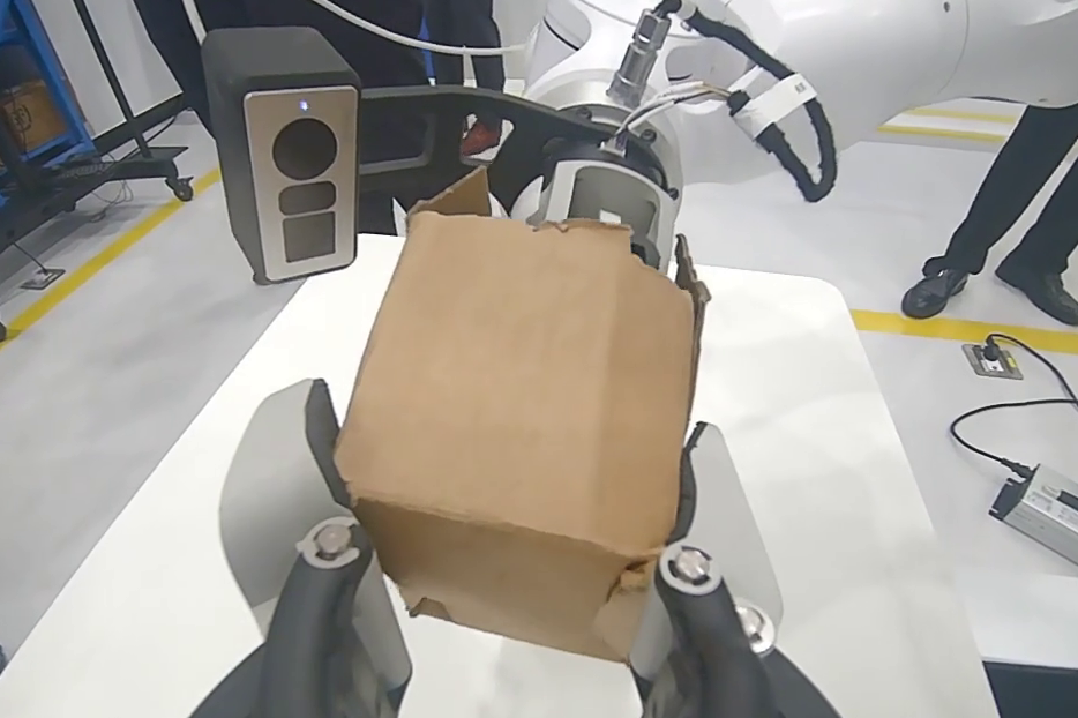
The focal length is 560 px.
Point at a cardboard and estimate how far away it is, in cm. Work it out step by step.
Position in the image: (514, 433)
Opposite edges: (360, 368), (679, 465)
Apparent size = sqrt((679 - 360)**2 + (465 - 368)**2) = 333 px
Real size ~ 6.9 cm
Distance = focal length * real size / apparent size = 560 * 6.9 / 333 = 11.6 cm
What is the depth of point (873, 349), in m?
1.455
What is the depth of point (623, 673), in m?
0.325
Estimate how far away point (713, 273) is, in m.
0.636
